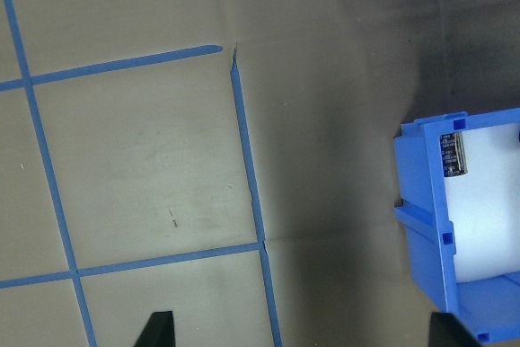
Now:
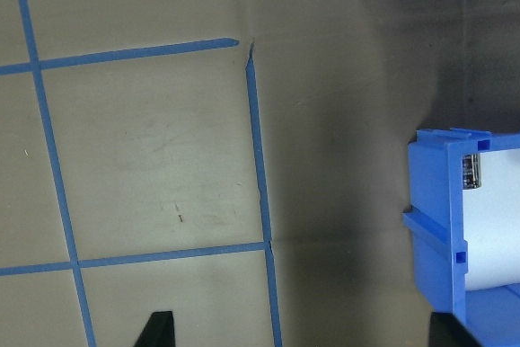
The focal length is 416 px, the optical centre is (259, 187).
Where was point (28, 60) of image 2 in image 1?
[20, 77]
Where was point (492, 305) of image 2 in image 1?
[487, 293]
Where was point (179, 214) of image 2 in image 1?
[173, 219]
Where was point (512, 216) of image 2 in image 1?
[502, 204]
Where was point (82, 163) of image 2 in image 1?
[76, 173]
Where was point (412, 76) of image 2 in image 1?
[394, 72]
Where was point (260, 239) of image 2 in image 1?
[254, 240]
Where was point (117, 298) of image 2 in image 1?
[117, 305]
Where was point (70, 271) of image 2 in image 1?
[70, 280]
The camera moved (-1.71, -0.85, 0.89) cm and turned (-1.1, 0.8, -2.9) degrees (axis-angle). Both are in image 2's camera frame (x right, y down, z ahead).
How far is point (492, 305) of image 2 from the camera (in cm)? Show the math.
In image 1: (487, 293)
Lens distortion: small
Without the rotation = (487, 293) rotated by (1.1, -0.8, 2.9) degrees = (473, 295)
Shift in x = 473 - 492 = -19 px
Pixels from centre = 473 - 259 = 214 px
Depth = (focal length * move right - pixels from centre * move ahead) / shift = (416 * (-1.71) - 214 * 0.89) / (-19) = (-711.36 - 190.46) / (-19) = -901.82 / (-19) = 47.5 cm
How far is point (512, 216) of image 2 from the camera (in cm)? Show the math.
In image 1: (502, 204)
Lens distortion: small
Without the rotation = (502, 204) rotated by (1.1, -0.8, 2.9) degrees = (493, 208)
Shift in x = 493 - 512 = -19 px
Pixels from centre = 493 - 259 = 234 px
Depth = (focal length * move right - pixels from centre * move ahead) / shift = (416 * (-1.71) - 234 * 0.89) / (-19) = (-711.36 - 208.26) / (-19) = -919.62 / (-19) = 48.4 cm
